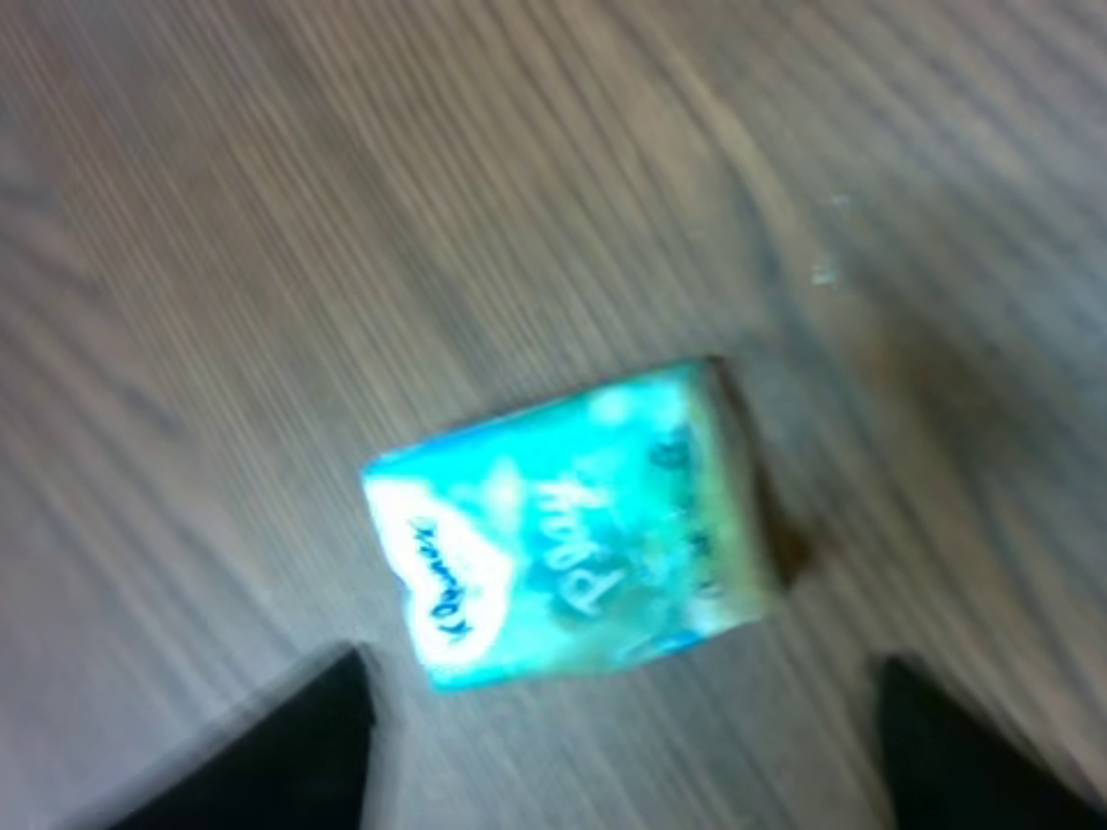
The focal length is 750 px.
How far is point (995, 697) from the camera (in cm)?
14.5
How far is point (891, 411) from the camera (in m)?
0.15
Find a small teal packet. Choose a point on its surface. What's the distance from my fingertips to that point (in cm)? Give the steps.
Where the fingertips would meet: at (642, 687), depth ≈ 9.5 cm
Small teal packet: at (566, 519), depth ≈ 13.8 cm
Forward = object depth - fingertip depth = 13.8 - 9.5 = 4.3 cm
Right of the fingertips ≈ -1.4 cm
Down from the fingertips ≈ -1.5 cm
Total distance = sqrt(forward^2 + right^2 + down^2) = sqrt(4.3^2 + (-1.4)^2 + (-1.5)^2) = 4.8 cm
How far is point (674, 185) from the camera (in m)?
0.16
